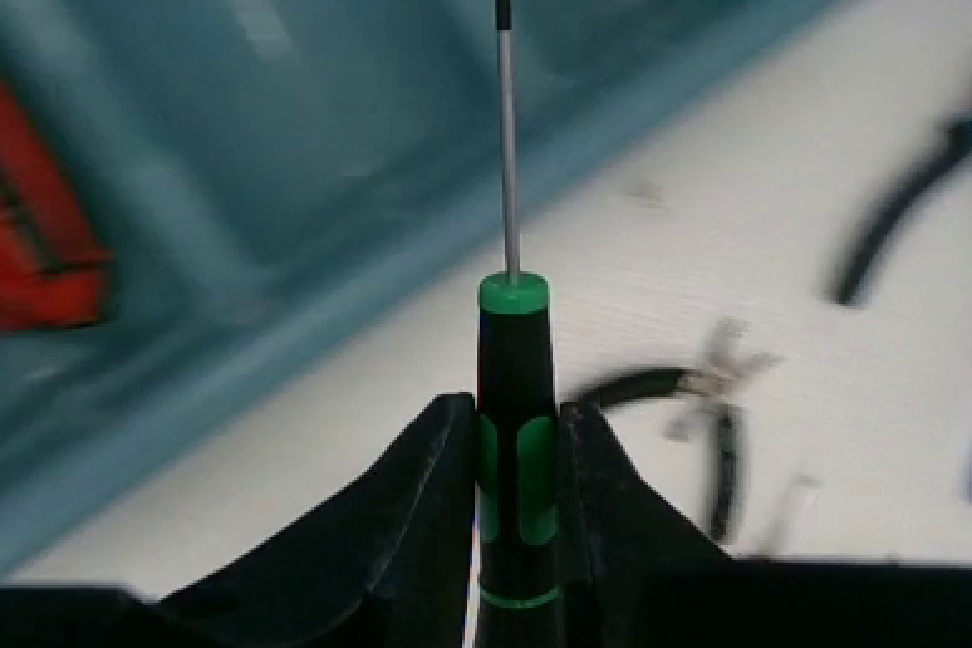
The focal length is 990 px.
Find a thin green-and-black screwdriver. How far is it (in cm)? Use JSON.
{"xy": [516, 639], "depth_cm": 14.0}
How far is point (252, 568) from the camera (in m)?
0.083
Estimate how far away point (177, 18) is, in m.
0.331
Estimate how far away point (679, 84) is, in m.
0.309
